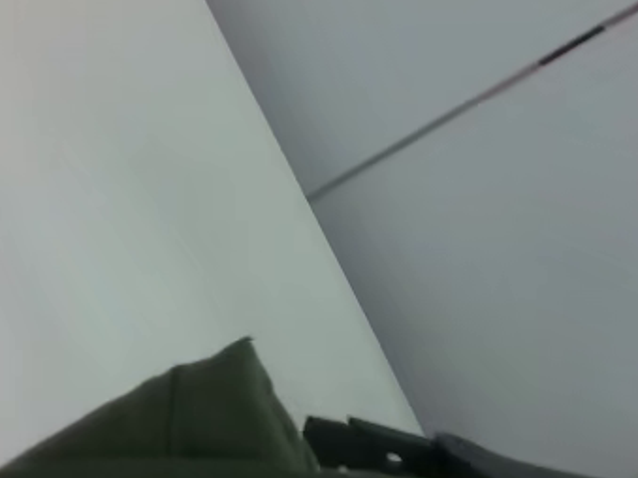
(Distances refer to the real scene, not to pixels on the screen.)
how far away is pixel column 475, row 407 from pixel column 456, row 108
The distance is about 0.198 meters.

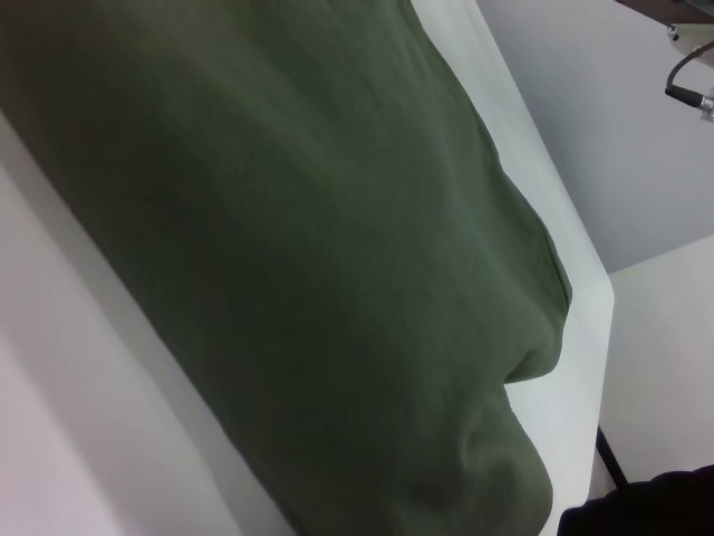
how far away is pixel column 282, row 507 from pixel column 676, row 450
The distance is about 2.783 meters.

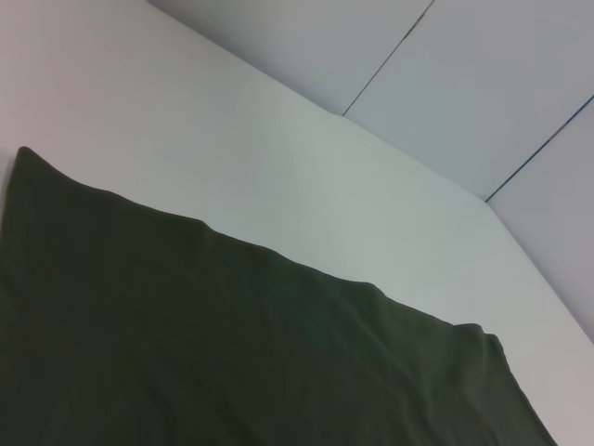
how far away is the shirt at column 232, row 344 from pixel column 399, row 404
The distance is about 0.146 meters.

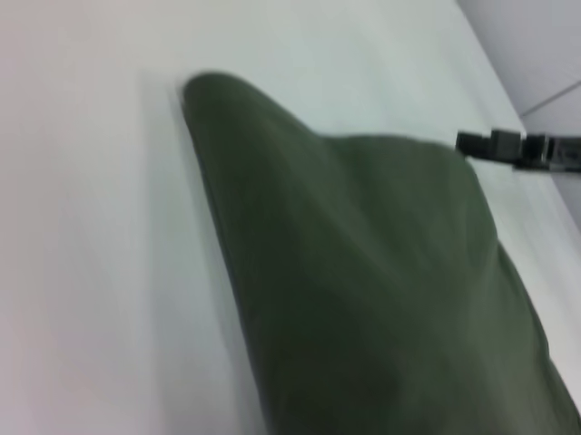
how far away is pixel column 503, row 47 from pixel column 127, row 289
The distance is about 0.822 meters.

